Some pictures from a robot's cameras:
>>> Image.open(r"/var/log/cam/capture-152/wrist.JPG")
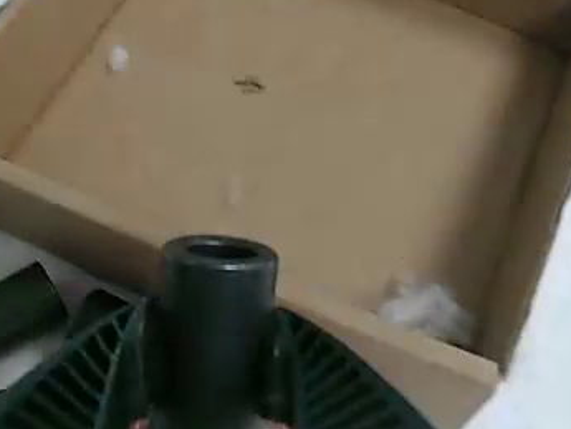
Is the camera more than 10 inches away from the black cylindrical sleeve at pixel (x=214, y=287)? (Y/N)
N
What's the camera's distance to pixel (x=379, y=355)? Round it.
approx. 7 inches
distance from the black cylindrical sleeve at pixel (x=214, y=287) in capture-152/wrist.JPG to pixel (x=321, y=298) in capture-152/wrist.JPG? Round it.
approx. 2 inches
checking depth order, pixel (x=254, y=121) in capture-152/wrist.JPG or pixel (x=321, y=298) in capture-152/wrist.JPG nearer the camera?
pixel (x=321, y=298) in capture-152/wrist.JPG
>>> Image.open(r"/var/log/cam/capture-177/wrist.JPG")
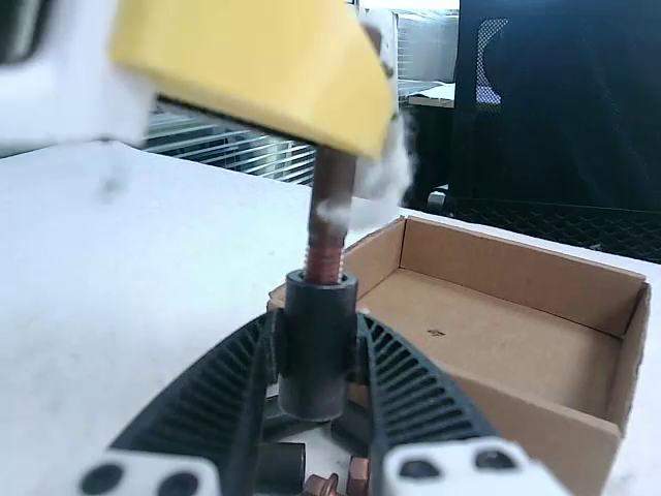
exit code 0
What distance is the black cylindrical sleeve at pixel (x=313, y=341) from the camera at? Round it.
approx. 5 inches
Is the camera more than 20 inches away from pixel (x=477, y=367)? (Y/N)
N
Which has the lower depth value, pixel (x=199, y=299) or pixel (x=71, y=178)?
pixel (x=199, y=299)
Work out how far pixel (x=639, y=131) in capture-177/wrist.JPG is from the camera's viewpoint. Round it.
approx. 23 inches
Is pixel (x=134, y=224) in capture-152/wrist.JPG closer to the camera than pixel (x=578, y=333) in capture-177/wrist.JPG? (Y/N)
Y
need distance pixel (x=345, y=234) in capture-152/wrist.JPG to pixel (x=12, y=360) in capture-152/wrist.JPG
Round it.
approx. 4 inches
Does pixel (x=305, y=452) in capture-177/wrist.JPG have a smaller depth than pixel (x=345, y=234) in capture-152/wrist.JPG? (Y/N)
Y
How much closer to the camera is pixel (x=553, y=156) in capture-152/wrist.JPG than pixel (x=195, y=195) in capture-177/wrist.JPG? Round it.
12 inches
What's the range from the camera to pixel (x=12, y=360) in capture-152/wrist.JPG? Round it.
approx. 8 inches
